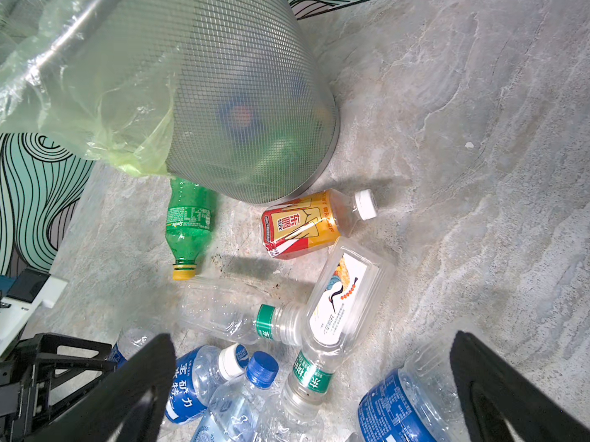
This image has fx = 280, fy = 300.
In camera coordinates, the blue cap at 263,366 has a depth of 11.5 in.
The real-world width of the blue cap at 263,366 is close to 1.2 in.
